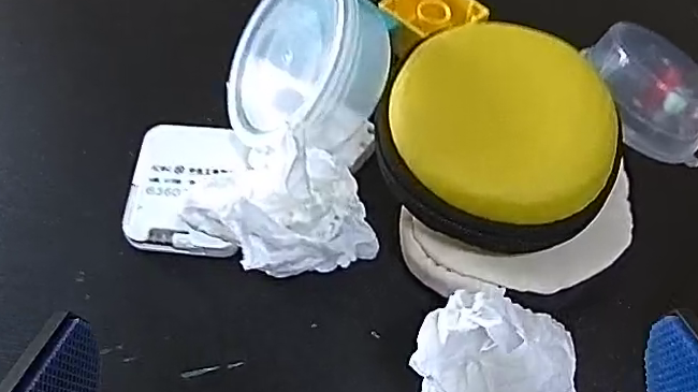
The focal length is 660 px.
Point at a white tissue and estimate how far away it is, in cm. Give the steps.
Location: (291, 207)
Edges: (181, 215), (358, 197)
Size in the image = √((358 − 181)² + (215 − 197)²) = 178 px
Actual size ≈ 5.2 cm
Depth = focal length × actual size / size in the image = 660 × 5.2 / 178 = 19.3 cm
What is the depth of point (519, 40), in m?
0.208
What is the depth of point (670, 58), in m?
0.236
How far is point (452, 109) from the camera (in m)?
0.191
